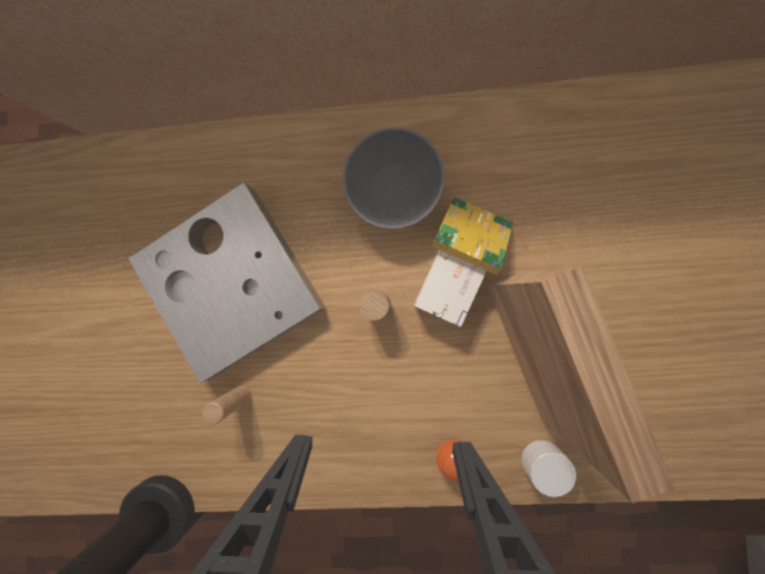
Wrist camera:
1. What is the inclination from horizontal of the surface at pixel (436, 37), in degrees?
90
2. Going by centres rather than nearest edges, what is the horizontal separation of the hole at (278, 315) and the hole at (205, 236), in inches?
5
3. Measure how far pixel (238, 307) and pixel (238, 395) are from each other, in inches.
4
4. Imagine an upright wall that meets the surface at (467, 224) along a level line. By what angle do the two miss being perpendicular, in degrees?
36
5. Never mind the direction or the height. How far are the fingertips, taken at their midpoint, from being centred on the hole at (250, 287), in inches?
7
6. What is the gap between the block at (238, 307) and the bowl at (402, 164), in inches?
4
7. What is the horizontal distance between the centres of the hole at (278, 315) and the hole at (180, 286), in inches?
5
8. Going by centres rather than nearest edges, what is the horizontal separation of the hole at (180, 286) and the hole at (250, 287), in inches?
4
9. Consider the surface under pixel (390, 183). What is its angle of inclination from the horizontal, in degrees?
0
